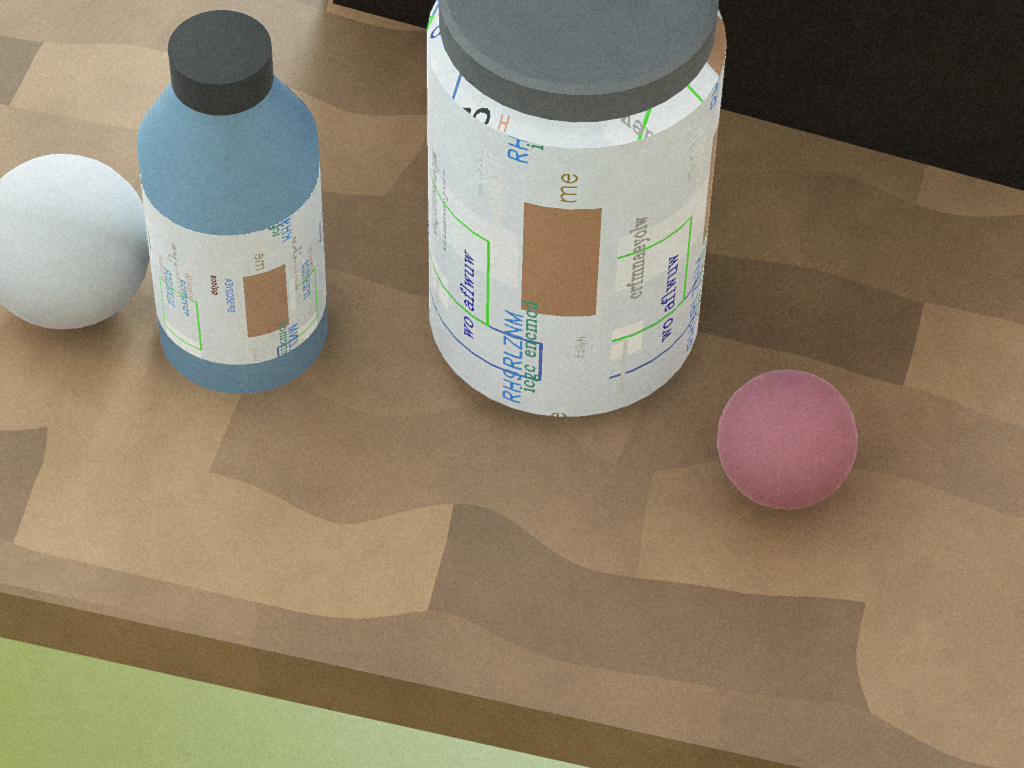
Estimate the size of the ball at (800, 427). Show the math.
Actual size: about 4.2 cm
Endpoints: (734, 483), (840, 395)
Size in pixels = sqrt((840 - 734)^2 + (483 - 395)^2) = 138 px
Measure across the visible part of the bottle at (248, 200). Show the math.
Actual size: about 5.3 cm
Endpoints: (144, 209), (320, 194)
Size in pixels = sqrt((320 - 144)^2 + (209 - 194)^2) = 177 px
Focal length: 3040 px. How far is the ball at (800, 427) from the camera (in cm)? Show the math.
Distance from the camera = focal length * actual size / size in pixels = 3040 * 4.2 / 138 = 92.5 cm
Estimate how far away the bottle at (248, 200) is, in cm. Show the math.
Distance from the camera = focal length * actual size / size in pixels = 3040 * 5.3 / 177 = 91.0 cm
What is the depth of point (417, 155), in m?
1.027
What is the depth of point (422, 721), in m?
0.915
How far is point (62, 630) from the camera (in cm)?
92.6
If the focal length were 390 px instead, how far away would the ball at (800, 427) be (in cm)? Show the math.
Distance from the camera = focal length * actual size / size in pixels = 390 * 4.2 / 138 = 11.9 cm
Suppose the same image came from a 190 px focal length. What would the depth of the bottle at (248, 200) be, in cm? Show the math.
Distance from the camera = focal length * actual size / size in pixels = 190 * 5.3 / 177 = 5.7 cm
